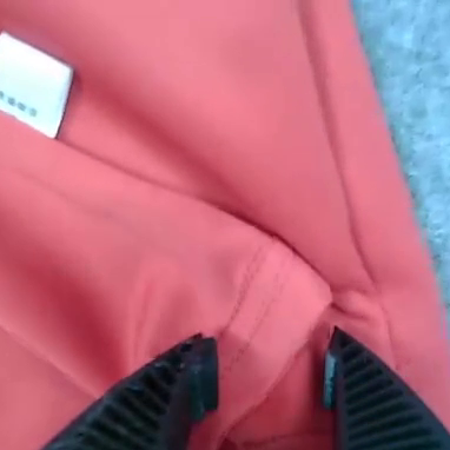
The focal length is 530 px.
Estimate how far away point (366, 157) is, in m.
0.120
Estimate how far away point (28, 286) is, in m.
0.134
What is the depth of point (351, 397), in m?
0.106
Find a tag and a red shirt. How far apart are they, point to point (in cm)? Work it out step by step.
Tag: pixel (25, 86), depth: about 12.0 cm
Red shirt: pixel (112, 235), depth: about 13.2 cm
Gap in the image plane: about 3.6 cm
Depth gap = 13.2 - 12.0 = 1.2 cm
Total distance = sqrt(gap in the image plane^2 + depth gap^2) = sqrt(3.6^2 + 1.2^2) = 3.8 cm
